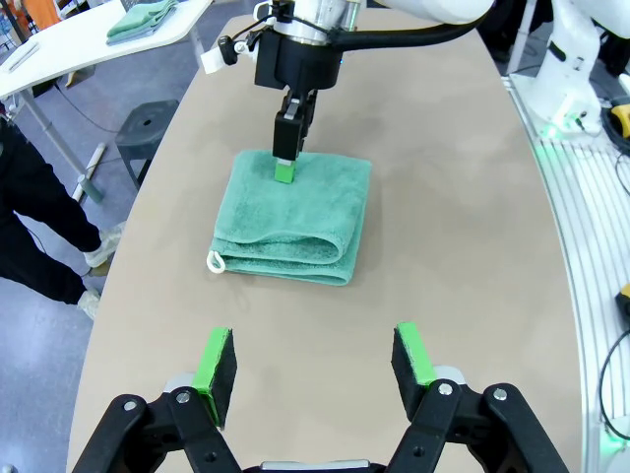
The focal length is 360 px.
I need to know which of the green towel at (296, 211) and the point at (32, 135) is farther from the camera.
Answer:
The point at (32, 135)
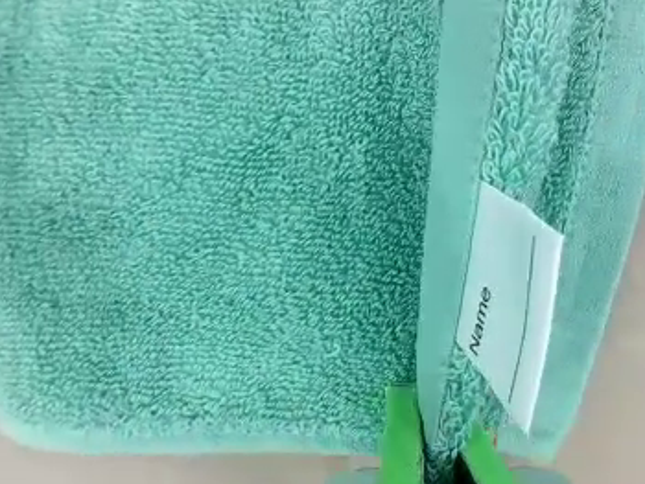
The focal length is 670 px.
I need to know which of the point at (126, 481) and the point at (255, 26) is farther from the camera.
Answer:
The point at (126, 481)
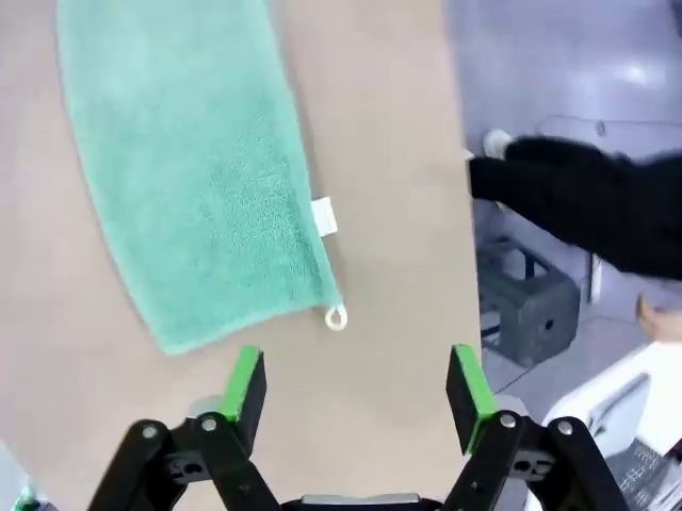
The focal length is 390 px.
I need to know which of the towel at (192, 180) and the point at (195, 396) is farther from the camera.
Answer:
The point at (195, 396)
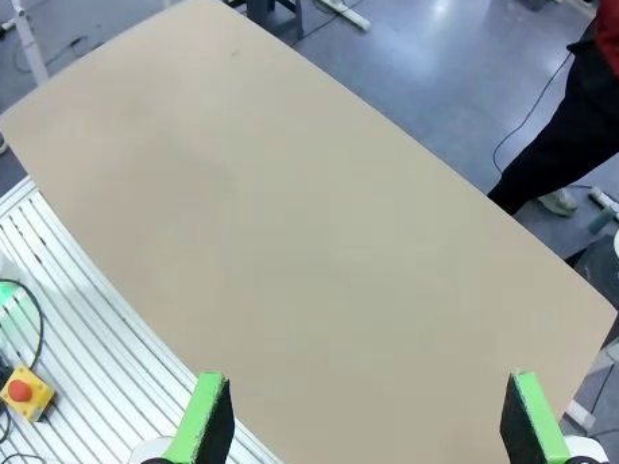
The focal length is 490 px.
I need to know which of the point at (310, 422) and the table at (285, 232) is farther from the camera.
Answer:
The table at (285, 232)
